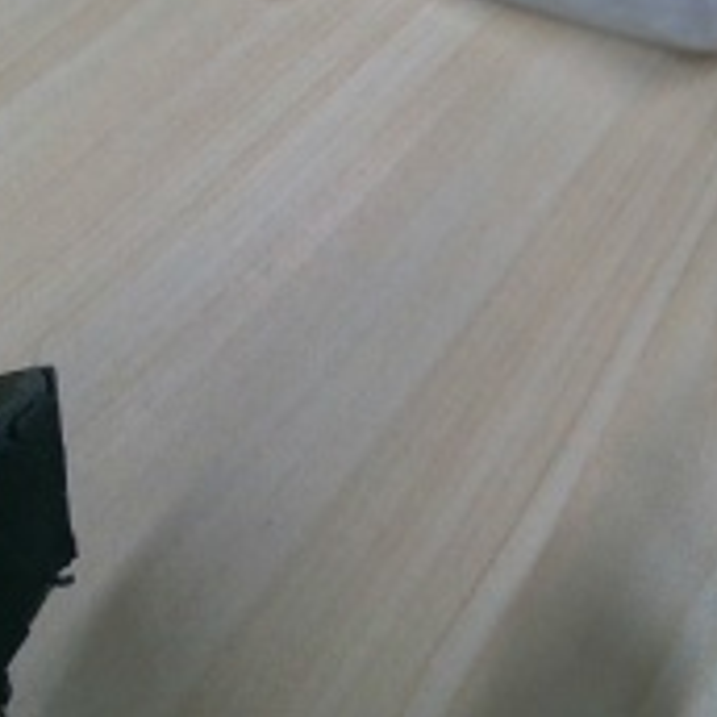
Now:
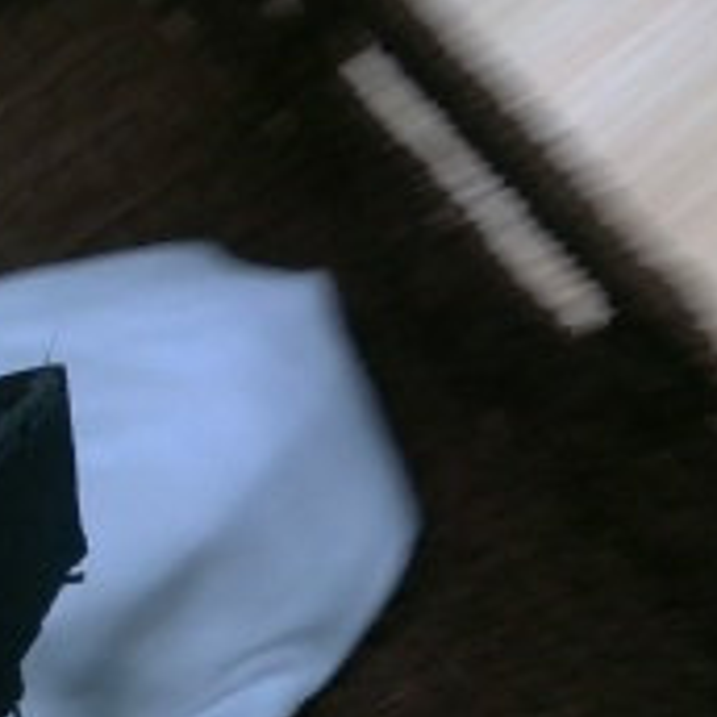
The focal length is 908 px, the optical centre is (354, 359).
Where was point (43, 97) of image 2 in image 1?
out of view
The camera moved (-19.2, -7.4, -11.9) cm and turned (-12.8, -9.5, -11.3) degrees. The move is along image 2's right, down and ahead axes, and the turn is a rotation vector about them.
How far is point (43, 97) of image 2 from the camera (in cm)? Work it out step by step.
Same point in image 1: out of view, so can't triangulate
Depth by eye: about 27.2 cm
